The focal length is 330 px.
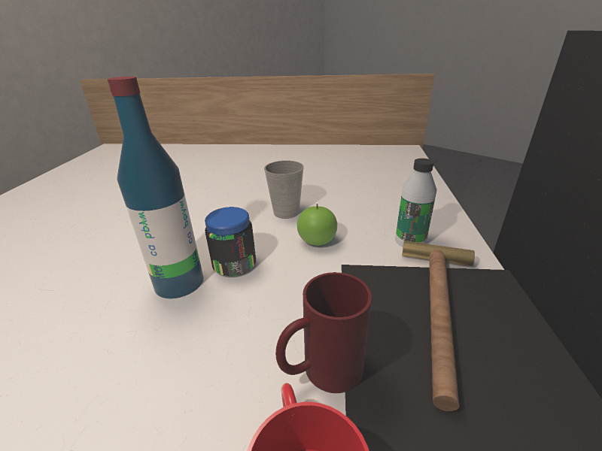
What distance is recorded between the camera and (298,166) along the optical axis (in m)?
0.688

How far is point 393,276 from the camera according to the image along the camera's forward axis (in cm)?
52.4

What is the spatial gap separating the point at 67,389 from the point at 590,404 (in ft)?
1.855

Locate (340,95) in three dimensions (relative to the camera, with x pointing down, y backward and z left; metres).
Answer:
(-0.413, -1.042, -0.125)

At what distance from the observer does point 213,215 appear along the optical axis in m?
0.519

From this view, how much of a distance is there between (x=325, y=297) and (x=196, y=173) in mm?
685

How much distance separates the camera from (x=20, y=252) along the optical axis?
2.012ft

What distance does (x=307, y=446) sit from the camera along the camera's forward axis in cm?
30.7

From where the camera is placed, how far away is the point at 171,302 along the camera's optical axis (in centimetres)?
48.8

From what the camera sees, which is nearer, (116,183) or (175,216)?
(175,216)

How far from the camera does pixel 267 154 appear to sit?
105.7 cm

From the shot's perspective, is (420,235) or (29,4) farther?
(29,4)

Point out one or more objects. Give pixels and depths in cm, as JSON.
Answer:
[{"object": "mug", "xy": [330, 335], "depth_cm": 31.4}, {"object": "cup", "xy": [284, 187], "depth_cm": 64.9}, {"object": "bottle", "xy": [154, 198], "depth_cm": 41.3}]

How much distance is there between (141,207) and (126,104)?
0.122 meters

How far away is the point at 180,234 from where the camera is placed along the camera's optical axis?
45.6 centimetres

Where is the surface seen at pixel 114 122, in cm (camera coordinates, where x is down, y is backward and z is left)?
(-36.3, -116.3, 65.8)

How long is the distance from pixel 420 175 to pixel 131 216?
0.432 m

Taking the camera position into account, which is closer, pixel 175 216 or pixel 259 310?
pixel 175 216
